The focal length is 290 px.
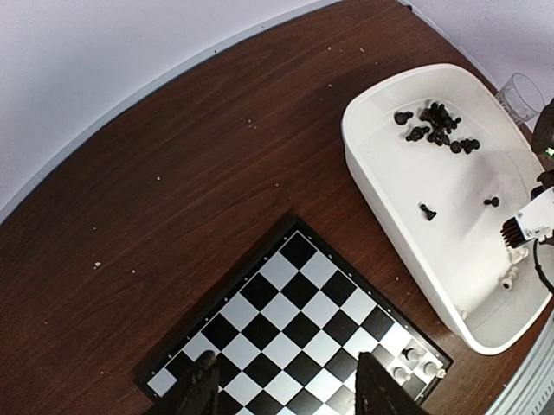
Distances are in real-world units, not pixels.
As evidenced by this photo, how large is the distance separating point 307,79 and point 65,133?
1.268 feet

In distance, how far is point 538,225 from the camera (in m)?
0.254

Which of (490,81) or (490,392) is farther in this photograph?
(490,81)

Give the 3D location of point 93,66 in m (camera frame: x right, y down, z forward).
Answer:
(-0.262, -0.206, 0.304)

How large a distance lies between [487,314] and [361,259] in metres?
0.208

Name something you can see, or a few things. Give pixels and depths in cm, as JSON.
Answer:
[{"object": "board", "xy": [299, 325], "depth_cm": 30.5}]

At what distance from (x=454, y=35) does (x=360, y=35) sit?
0.860 ft

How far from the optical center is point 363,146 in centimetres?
38.0

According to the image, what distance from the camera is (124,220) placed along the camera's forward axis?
0.336 metres

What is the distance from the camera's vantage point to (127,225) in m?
0.335

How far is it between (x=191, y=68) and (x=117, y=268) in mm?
315

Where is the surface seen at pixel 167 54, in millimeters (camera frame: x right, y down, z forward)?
(-182, -253, 382)

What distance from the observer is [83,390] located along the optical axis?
0.902 ft

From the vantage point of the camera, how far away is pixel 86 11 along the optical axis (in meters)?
0.234

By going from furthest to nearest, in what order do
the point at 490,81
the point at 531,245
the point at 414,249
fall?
the point at 490,81
the point at 531,245
the point at 414,249

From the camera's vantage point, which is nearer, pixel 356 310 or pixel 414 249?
pixel 414 249

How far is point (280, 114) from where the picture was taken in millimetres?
388

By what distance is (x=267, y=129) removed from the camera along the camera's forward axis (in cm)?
38.0
